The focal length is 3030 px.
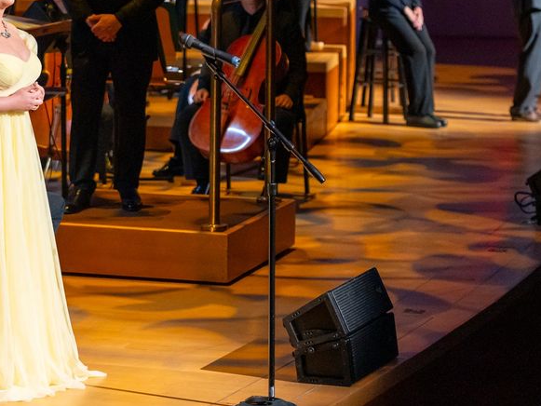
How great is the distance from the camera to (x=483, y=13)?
30.4 meters

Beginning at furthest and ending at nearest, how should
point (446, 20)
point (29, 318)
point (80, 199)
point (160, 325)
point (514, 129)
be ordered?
point (446, 20) → point (514, 129) → point (80, 199) → point (160, 325) → point (29, 318)

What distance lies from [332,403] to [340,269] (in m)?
3.63

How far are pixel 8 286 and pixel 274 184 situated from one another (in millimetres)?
870

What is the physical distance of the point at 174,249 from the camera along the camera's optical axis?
11.8m

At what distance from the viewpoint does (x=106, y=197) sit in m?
13.1

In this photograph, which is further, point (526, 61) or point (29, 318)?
point (526, 61)

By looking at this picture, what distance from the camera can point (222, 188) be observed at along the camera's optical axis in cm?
1522

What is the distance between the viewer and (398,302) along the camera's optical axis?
36.5 feet

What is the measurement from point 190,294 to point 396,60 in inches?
464

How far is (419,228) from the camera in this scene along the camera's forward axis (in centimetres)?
1376

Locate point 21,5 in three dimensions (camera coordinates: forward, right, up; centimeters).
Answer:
(2042, -168, 134)

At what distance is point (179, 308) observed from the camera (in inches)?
435

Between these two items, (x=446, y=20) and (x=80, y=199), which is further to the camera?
(x=446, y=20)

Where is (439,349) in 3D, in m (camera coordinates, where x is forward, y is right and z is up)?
(9.99, 0.56, -0.48)

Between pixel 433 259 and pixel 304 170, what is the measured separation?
3476mm

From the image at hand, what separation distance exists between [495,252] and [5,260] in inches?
170

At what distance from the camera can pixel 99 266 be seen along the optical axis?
1202cm

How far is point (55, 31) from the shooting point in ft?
37.7

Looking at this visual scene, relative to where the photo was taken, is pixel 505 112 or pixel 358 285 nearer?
pixel 358 285

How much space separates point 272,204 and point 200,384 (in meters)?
0.96

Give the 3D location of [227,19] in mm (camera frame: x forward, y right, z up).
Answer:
(14370, -203, 872)

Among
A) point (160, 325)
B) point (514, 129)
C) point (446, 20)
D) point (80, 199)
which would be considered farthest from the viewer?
point (446, 20)
